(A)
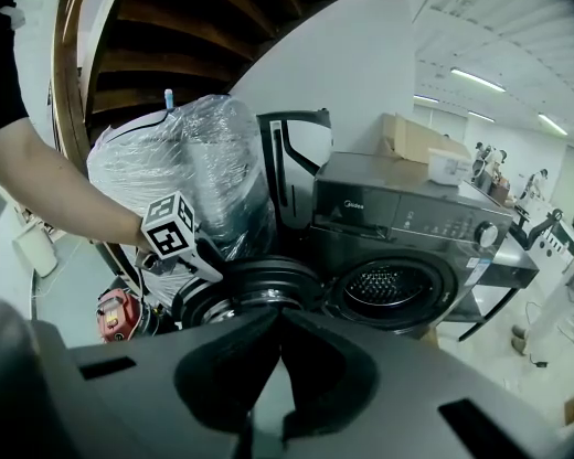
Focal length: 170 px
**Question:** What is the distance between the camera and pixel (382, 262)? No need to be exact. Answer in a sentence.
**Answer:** Pixel (382, 262) has a depth from the camera of 44 centimetres.

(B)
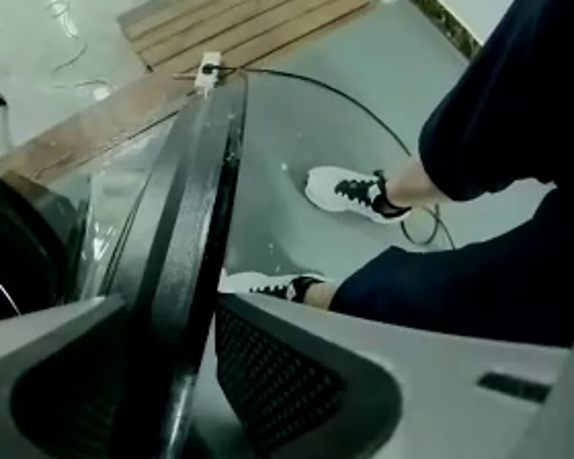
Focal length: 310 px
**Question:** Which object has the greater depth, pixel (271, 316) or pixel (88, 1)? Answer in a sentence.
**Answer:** Between pixel (271, 316) and pixel (88, 1), the greater distance from the camera belongs to pixel (88, 1).

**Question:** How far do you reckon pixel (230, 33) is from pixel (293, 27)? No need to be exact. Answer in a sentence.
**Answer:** The distance of pixel (230, 33) from pixel (293, 27) is about 25 centimetres.

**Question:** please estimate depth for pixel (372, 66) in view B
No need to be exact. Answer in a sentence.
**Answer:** The estimated depth of pixel (372, 66) in view B from the camera is 97 centimetres.

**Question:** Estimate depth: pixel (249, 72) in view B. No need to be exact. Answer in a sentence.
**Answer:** Relative to the camera, pixel (249, 72) in view B sits at a depth of 87 centimetres.

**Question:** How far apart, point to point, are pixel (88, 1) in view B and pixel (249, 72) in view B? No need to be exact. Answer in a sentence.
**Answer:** From pixel (88, 1) in view B to pixel (249, 72) in view B it is 105 centimetres.

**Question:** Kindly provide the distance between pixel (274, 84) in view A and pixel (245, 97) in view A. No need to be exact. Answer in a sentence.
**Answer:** A straight line from pixel (274, 84) in view A to pixel (245, 97) in view A would be 30 centimetres long.

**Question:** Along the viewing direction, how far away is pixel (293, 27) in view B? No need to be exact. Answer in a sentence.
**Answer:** Judging by eye, pixel (293, 27) in view B is 104 centimetres from the camera.

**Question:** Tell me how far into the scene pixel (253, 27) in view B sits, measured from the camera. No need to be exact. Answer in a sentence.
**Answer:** Pixel (253, 27) in view B appears at a camera distance of 102 centimetres.

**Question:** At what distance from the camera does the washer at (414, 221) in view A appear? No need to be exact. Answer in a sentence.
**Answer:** The camera sees the washer at (414, 221) in view A at a depth of 34 centimetres.

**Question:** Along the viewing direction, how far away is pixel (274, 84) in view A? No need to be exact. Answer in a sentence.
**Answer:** Pixel (274, 84) in view A lies at roughly 118 centimetres from the camera.

